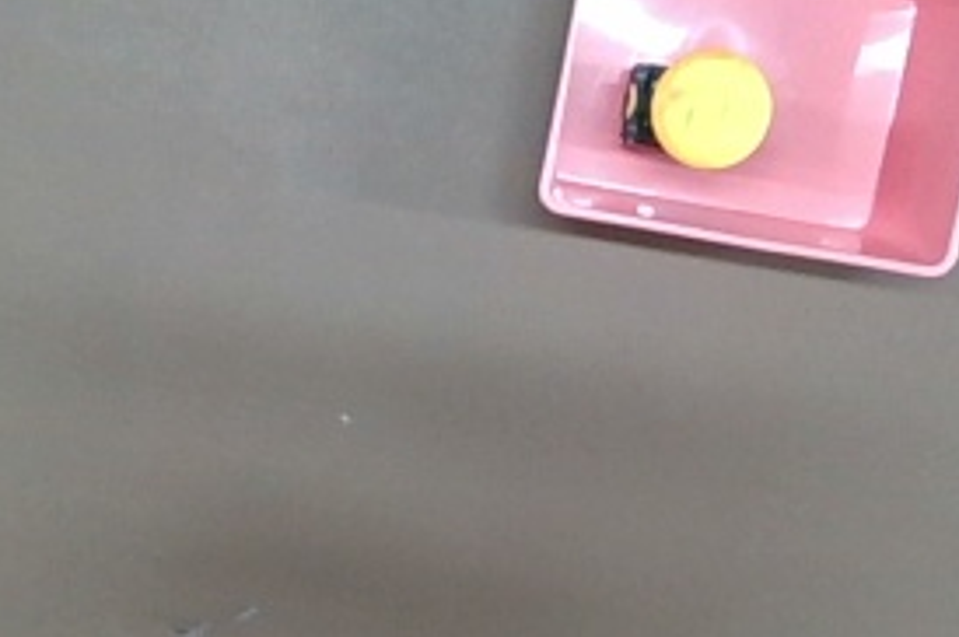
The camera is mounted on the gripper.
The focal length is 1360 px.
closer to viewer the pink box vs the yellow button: The yellow button
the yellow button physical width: 3.9 centimetres
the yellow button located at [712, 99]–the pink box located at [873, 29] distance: 11.6 centimetres
